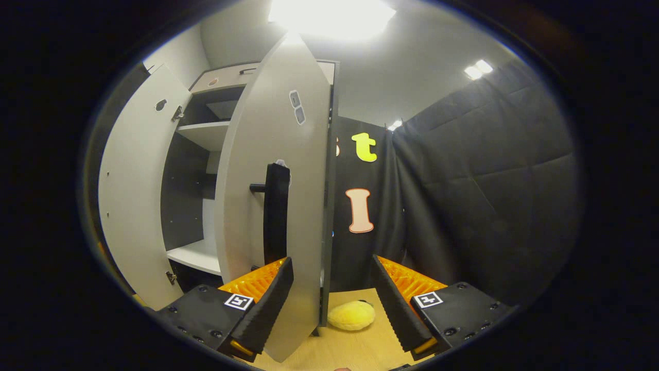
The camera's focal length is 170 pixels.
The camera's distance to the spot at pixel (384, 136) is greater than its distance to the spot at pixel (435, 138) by 17 in.
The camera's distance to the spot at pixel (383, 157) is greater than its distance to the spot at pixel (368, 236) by 8 in.
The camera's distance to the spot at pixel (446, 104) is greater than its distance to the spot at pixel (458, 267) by 5 in.
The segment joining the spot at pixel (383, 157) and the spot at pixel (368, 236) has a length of 25 in.
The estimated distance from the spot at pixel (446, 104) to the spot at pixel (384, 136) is 24 in.
